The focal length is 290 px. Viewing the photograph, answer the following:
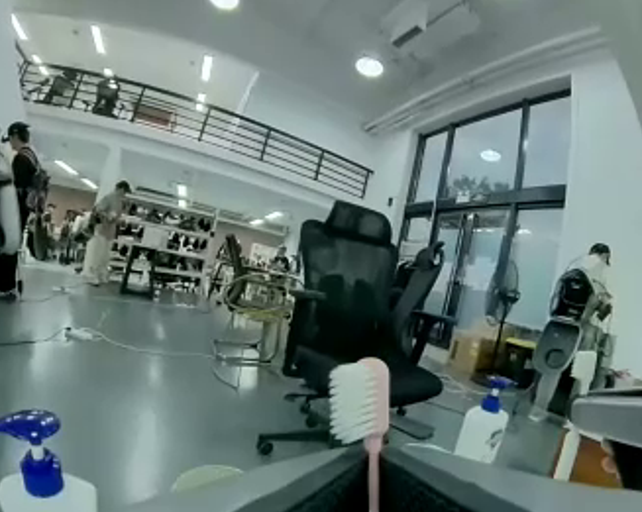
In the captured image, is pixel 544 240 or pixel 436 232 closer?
pixel 544 240

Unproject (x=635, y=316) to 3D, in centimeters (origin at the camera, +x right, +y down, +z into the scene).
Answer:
(322.4, 50.3, 202.4)

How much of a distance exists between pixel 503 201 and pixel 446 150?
5.818ft

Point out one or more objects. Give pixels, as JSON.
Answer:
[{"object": "pink toothbrush", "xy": [358, 399]}]

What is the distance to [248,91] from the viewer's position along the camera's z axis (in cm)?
610.7

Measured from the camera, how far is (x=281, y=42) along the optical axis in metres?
5.367

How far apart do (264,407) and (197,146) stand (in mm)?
4903

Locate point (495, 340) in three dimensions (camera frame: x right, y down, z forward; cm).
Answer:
(218.0, 102.0, 320.9)

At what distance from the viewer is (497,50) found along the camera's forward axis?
413.1 centimetres

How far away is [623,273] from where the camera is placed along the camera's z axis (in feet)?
7.377

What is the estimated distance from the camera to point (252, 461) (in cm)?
99.8

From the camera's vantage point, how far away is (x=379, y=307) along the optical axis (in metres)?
1.369

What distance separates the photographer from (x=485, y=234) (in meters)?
4.371

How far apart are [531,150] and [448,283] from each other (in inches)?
102.36

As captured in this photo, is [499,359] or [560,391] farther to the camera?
[499,359]

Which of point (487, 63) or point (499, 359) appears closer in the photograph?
point (499, 359)

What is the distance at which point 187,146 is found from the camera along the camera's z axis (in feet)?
16.523

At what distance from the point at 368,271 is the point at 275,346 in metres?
1.487
